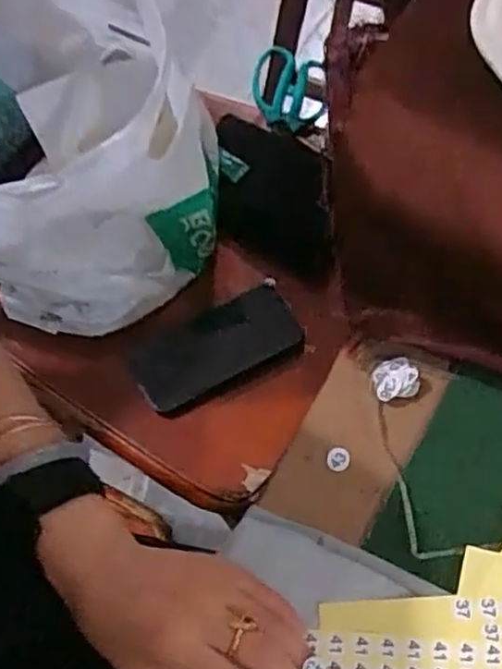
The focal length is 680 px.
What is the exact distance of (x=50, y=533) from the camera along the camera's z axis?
13.86 inches

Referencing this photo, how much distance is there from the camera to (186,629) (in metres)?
0.314

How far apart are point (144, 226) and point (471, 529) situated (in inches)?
16.31

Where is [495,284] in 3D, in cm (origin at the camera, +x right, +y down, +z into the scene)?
(13.0, -2.4, 36.9)

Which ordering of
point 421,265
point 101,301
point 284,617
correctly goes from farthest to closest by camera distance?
point 101,301 > point 421,265 > point 284,617

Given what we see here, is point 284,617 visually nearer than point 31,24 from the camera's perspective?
Yes

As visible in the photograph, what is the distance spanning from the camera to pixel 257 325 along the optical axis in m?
0.742

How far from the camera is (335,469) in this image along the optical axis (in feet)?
1.300

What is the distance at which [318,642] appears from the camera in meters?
0.343

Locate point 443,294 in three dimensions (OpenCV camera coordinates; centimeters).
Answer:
(10.8, -2.0, 38.7)

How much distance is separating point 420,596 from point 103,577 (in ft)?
0.554

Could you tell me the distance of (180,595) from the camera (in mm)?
326

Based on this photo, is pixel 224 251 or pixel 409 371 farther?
pixel 224 251

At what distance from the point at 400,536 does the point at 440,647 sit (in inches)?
2.59

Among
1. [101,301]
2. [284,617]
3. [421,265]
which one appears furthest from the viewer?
[101,301]

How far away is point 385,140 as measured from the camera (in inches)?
14.55

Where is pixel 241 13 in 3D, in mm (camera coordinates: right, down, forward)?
(-7, -665, 1701)

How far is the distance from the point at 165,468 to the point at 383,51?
397 millimetres

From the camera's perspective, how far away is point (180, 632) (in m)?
0.314

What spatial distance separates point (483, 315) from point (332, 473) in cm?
12.3

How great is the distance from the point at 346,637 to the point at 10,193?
1.214ft

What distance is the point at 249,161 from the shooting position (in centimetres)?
80.5

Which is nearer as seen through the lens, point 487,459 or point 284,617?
point 284,617
